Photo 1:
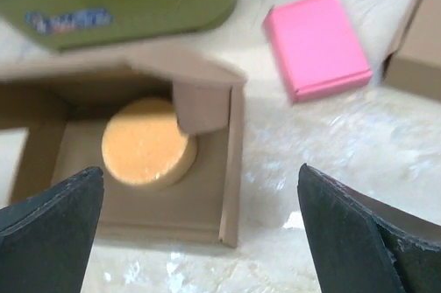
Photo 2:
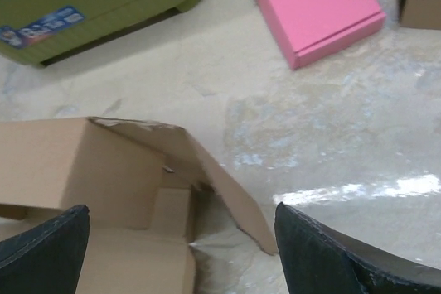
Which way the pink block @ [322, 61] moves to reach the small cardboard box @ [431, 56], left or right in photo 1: right.
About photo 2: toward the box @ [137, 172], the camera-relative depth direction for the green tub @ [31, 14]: closer
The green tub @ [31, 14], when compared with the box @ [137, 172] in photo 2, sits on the left.
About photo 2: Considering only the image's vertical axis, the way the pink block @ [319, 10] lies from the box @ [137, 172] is up.
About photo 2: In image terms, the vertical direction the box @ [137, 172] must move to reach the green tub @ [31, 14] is up.
